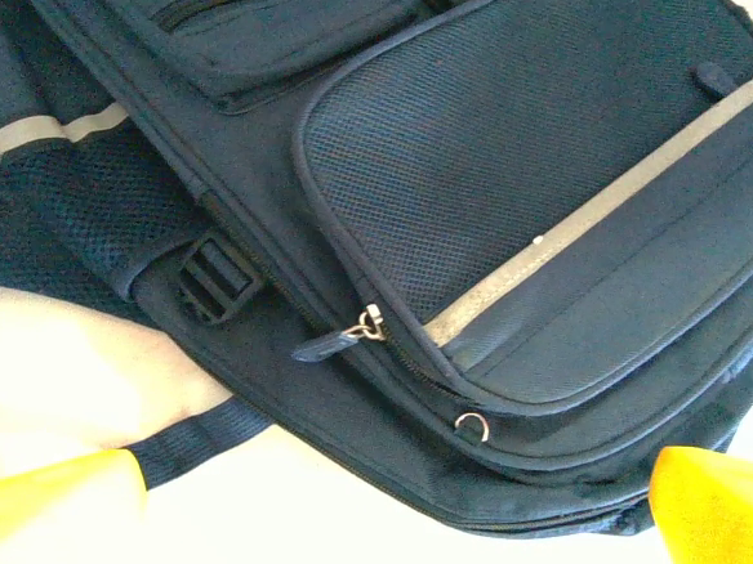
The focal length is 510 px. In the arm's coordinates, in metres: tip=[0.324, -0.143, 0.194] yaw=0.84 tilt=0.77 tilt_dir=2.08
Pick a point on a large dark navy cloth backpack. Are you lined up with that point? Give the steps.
Large dark navy cloth backpack: pixel (529, 173)
Spot straight below the gripper: (292, 445)
Offset right in the picture ≈ 0.077 m
Offset up in the picture ≈ 0.106 m
Picture right, in the arm's axes = (cos(yaw), sin(yaw)) = (cos(0.84), sin(0.84)) = (0.667, 0.745)
Picture up, in the arm's axes = (-sin(yaw), cos(yaw)) = (-0.745, 0.667)
Move = offset right * picture right + offset up * picture up = 0.077 * (0.667, 0.745) + 0.106 * (-0.745, 0.667) = (-0.028, 0.128) m
Goal = tip + move = (0.324, -0.143) + (-0.028, 0.128) = (0.296, -0.015) m
Length of the move = sqrt((-0.028)^2 + 0.128^2) = 0.131 m
Lined up (within 0.02 m)? 0.131 >= 0.02, so no
